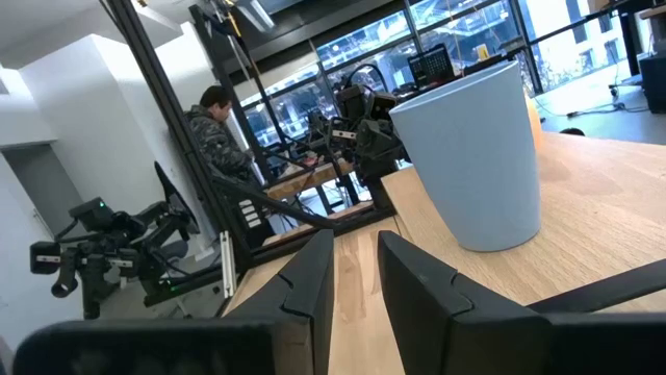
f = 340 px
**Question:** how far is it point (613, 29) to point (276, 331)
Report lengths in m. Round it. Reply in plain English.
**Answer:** The straight-line distance between point (613, 29) and point (276, 331) is 5.32 m.

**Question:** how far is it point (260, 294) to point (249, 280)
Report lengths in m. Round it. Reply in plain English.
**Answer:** The straight-line distance between point (260, 294) and point (249, 280) is 0.71 m.

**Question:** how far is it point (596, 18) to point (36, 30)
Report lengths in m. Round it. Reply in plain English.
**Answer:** The straight-line distance between point (596, 18) and point (36, 30) is 6.13 m.

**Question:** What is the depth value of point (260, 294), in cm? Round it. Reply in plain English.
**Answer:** In this image, the depth of point (260, 294) is roughly 7 cm.

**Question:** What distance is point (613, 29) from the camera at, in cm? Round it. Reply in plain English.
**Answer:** Seen from the camera, point (613, 29) lies at a depth of 385 cm.

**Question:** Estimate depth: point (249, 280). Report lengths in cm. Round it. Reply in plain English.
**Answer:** The estimated depth of point (249, 280) from the camera is 73 cm.

